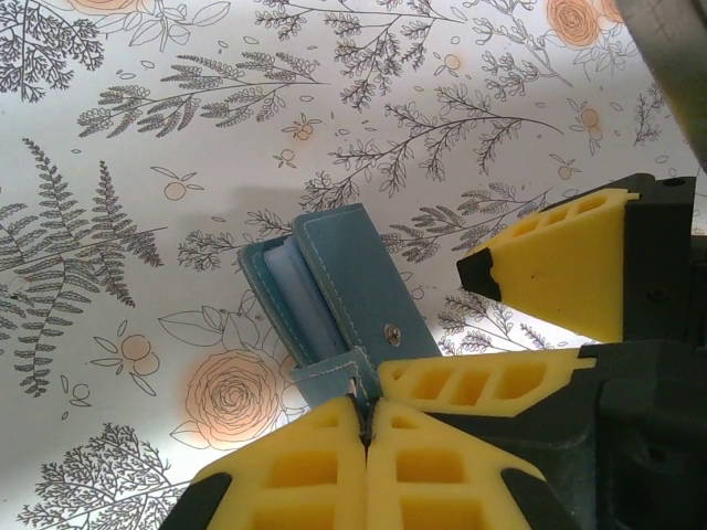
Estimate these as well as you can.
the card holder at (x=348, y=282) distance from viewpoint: 0.148 m
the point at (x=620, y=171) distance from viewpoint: 0.259 m
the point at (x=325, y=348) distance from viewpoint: 0.136 m
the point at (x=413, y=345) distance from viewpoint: 0.173 m
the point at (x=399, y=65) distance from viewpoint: 0.223 m
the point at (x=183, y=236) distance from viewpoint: 0.182 m
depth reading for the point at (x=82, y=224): 0.171 m
